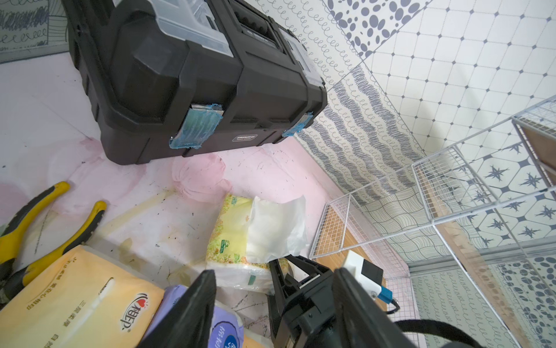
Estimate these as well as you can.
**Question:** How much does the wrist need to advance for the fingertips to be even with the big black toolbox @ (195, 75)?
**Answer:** Roughly 0.142m.

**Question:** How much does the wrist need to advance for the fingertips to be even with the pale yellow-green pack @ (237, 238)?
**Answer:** Roughly 0.115m.

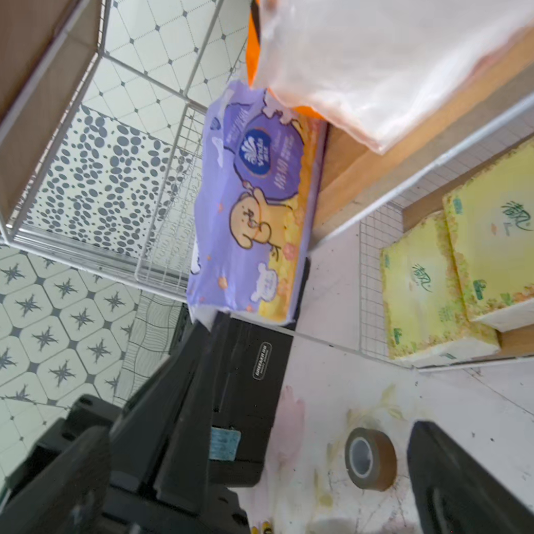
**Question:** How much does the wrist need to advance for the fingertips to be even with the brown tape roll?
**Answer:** Roughly 0.181m.

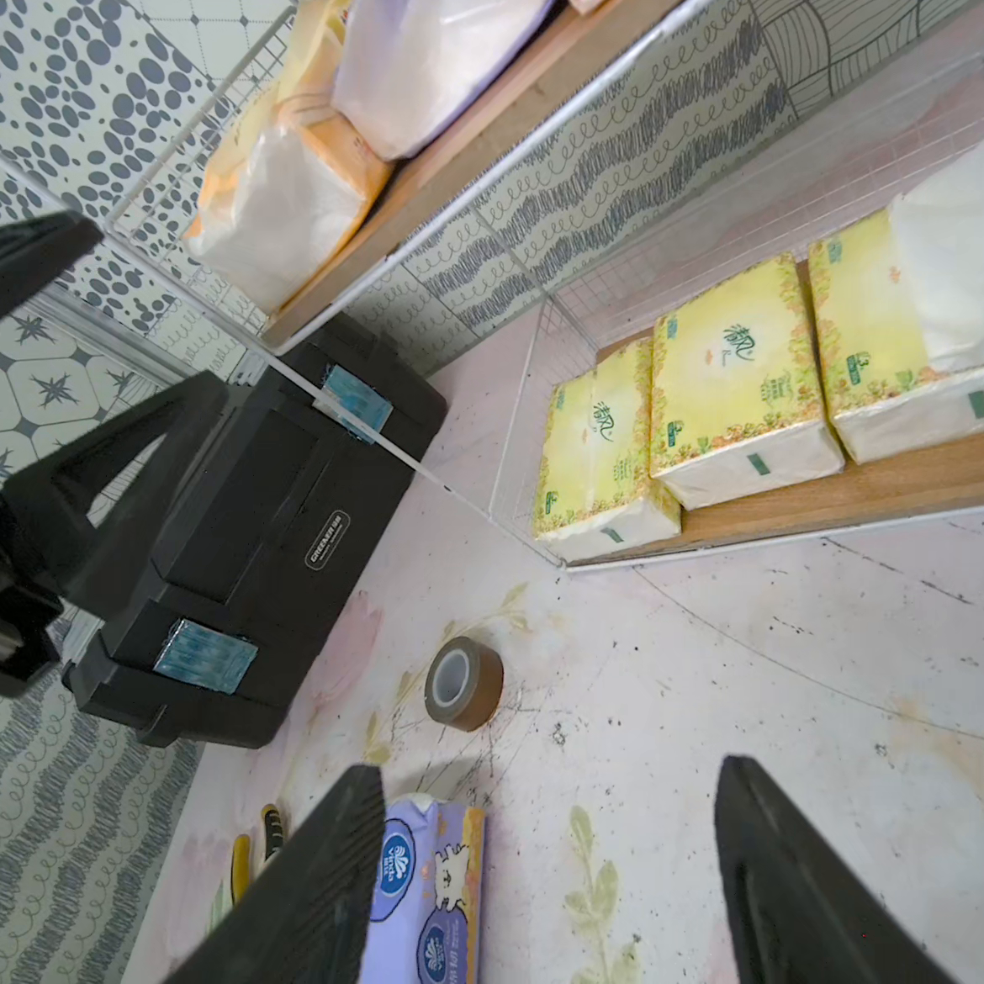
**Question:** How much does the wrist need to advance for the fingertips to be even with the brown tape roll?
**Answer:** Roughly 0.231m.

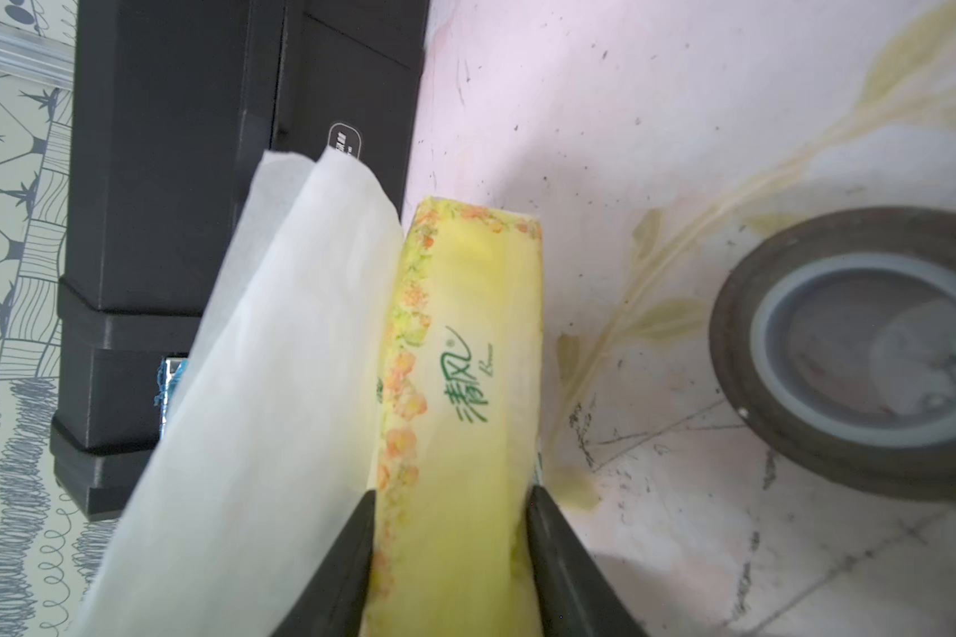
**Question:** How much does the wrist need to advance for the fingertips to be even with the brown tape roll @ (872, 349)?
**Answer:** Roughly 0.017m.

